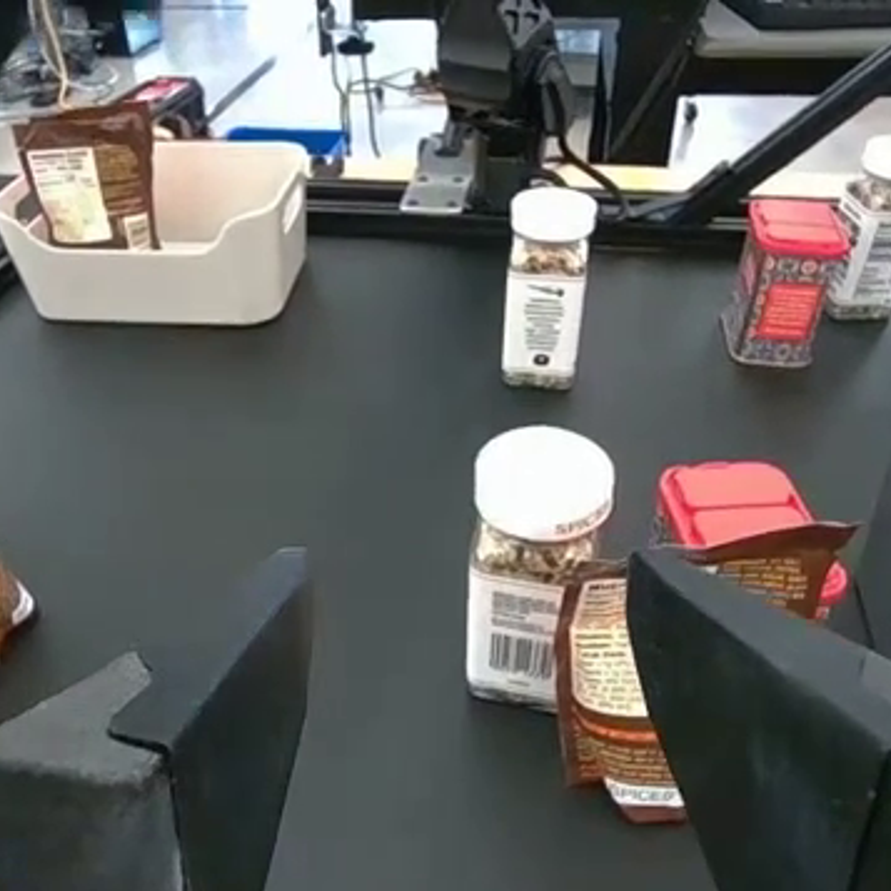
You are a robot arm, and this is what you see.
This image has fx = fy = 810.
If this photo were rotated 360 degrees, which side would the pink box seen at [737, 510] be on, right or left?
1: left
2: right
2
In a coordinate system for this image where y increases upward, would the white-lidded jar seen at [540, 562] get a lower y value than the brown packet seen at [612, 712]?
1: no
2: yes
1
